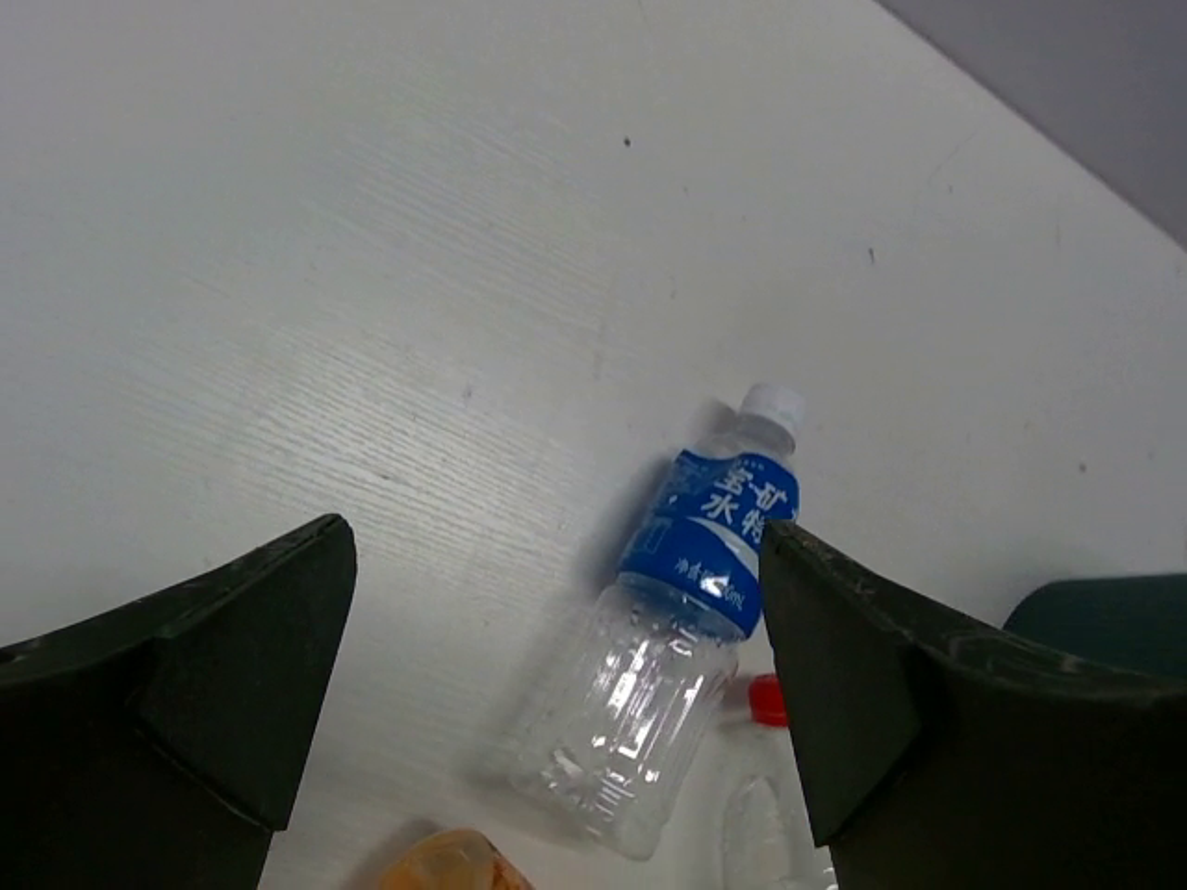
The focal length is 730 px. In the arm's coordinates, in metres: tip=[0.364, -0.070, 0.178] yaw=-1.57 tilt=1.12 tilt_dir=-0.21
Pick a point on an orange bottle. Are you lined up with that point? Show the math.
Orange bottle: at (451, 861)
Spot straight below the gripper: (405, 563)
Offset right in the image ~ 0.014 m
Offset up in the image ~ -0.103 m
Image right, in the arm's axes = (cos(yaw), sin(yaw)) = (cos(-1.57), sin(-1.57)) = (0.001, -1.000)
Image up, in the arm's axes = (-sin(yaw), cos(yaw)) = (1.000, 0.001)
Move = offset right * image right + offset up * image up = 0.014 * (0.001, -1.000) + (-0.103) * (1.000, 0.001) = (-0.103, -0.014) m
Goal = tip + move = (0.364, -0.070) + (-0.103, -0.014) = (0.261, -0.084) m
Length of the move = sqrt((-0.103)**2 + (-0.014)**2) = 0.104 m
Lined up (within 0.02 m)? 0.104 >= 0.02, so no
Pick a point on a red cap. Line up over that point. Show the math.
Red cap: at (765, 714)
Spot straight below the gripper: (405, 563)
Offset right in the image ~ 0.152 m
Offset up in the image ~ -0.063 m
Image right, in the arm's axes = (cos(yaw), sin(yaw)) = (cos(-1.57), sin(-1.57)) = (0.001, -1.000)
Image up, in the arm's axes = (-sin(yaw), cos(yaw)) = (1.000, 0.001)
Move = offset right * image right + offset up * image up = 0.152 * (0.001, -1.000) + (-0.063) * (1.000, 0.001) = (-0.063, -0.152) m
Goal = tip + move = (0.364, -0.070) + (-0.063, -0.152) = (0.301, -0.222) m
Length of the move = sqrt((-0.063)**2 + (-0.152)**2) = 0.165 m
Lined up already (within 0.02 m)? 0.165 >= 0.02, so no
